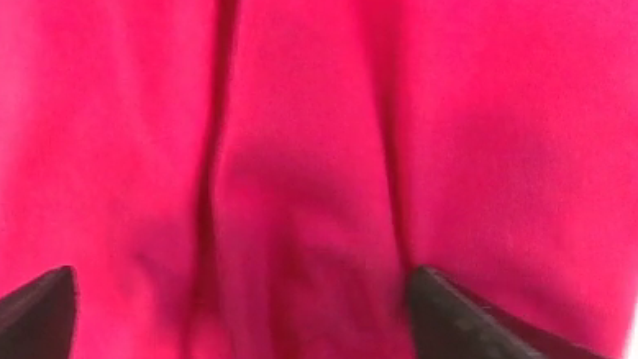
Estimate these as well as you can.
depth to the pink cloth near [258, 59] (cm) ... 13.7
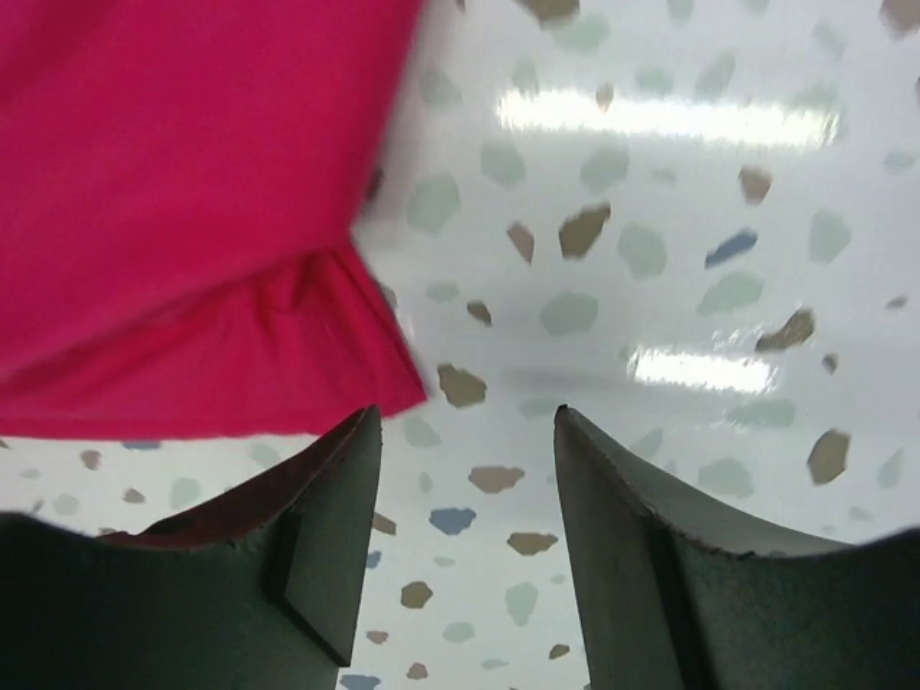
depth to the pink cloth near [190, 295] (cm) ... 20.3
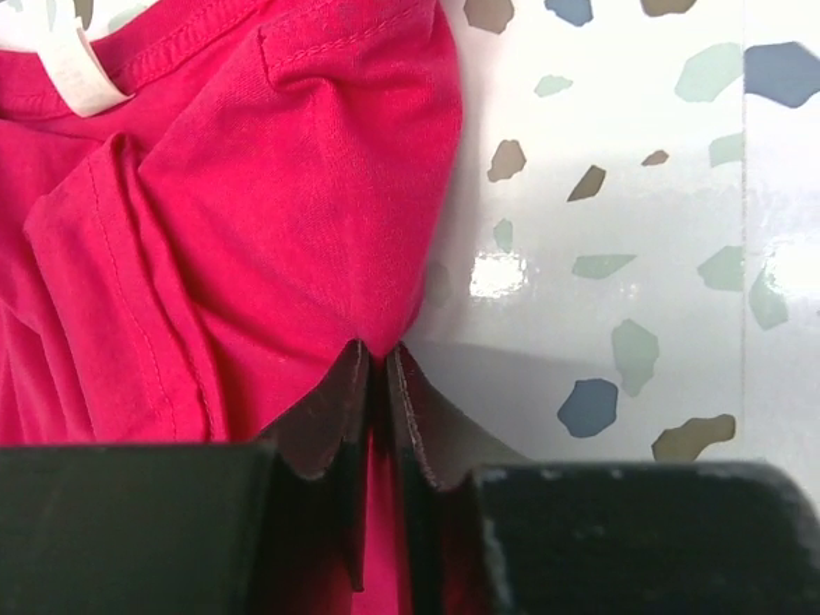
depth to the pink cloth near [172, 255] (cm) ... 17.9
